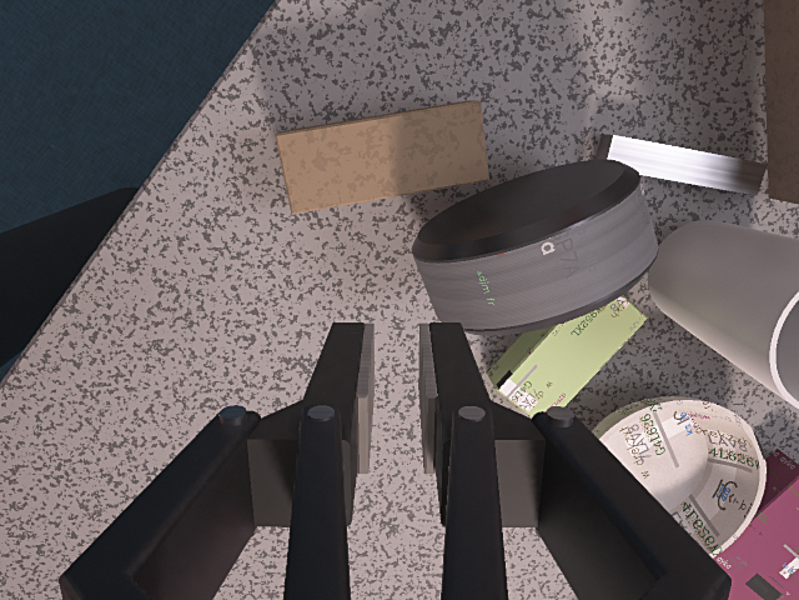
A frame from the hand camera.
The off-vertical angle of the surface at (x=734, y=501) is 22 degrees.
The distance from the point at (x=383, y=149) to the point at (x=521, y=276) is 7 centimeters.
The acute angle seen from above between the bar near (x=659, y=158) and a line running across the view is 10 degrees.
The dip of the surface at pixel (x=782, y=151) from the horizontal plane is 90 degrees.
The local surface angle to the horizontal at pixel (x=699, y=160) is 0 degrees.
